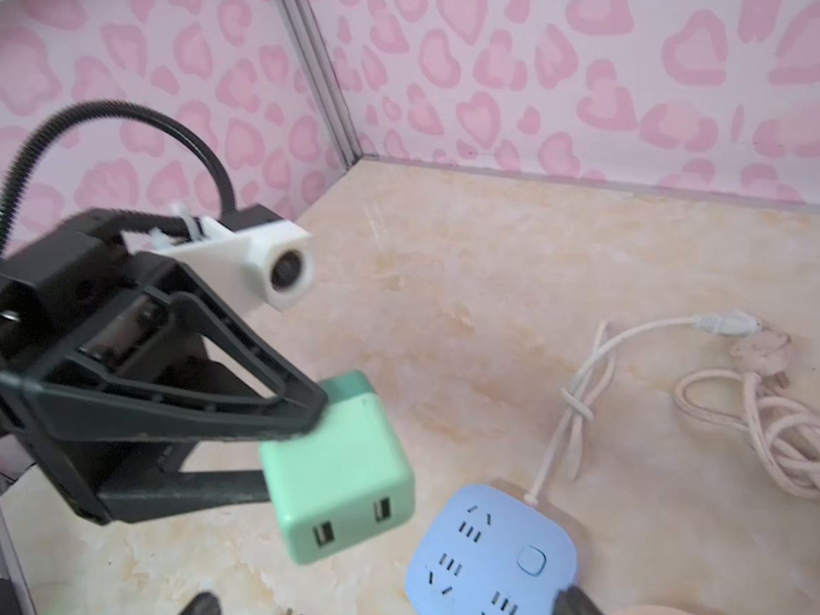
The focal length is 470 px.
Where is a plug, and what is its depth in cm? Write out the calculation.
Position in the image: (338, 474)
Edge pixels: (269, 493), (397, 438)
Size in the image = sqrt((397 - 269)^2 + (493 - 438)^2) = 139 px
Real size: about 4.1 cm
Distance = focal length * real size / size in the image = 470 * 4.1 / 139 = 13.9 cm
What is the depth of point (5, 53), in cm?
53.5
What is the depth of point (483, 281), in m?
0.532
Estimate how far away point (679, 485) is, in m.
0.334
